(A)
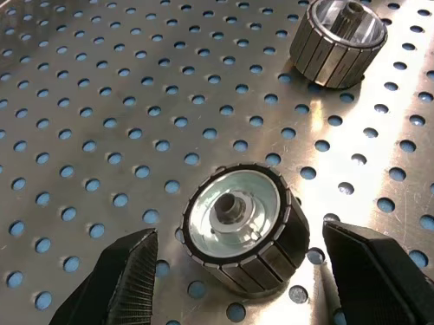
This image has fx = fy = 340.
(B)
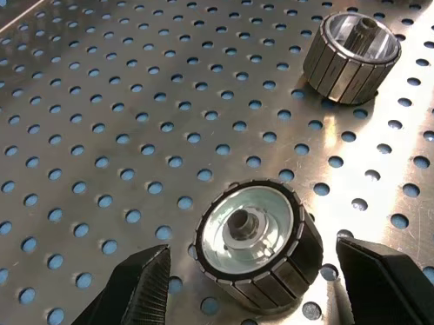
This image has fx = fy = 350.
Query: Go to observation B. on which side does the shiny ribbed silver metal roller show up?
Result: Right.
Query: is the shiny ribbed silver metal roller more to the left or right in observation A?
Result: Right.
